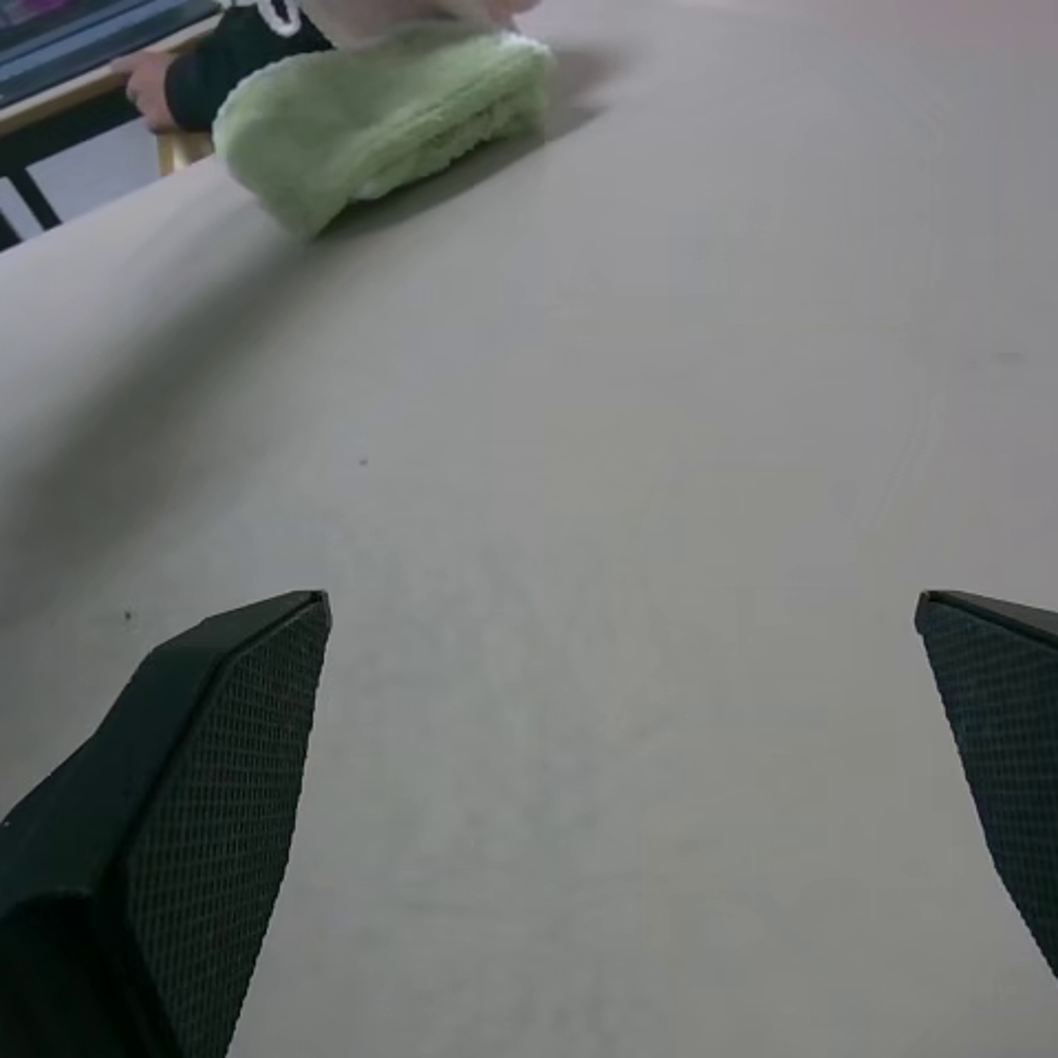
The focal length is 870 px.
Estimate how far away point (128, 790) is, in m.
0.060
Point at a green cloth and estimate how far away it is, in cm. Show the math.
Pixel: (327, 131)
Edges: (237, 177), (520, 37)
Apparent span = √((520 - 237)² + (177 - 37)²) = 316 px
Actual span ≈ 17.1 cm
Depth = focal length · actual span / apparent span = 870 · 17.1 / 316 = 47.1 cm
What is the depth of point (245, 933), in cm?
7.5
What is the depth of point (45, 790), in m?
0.063
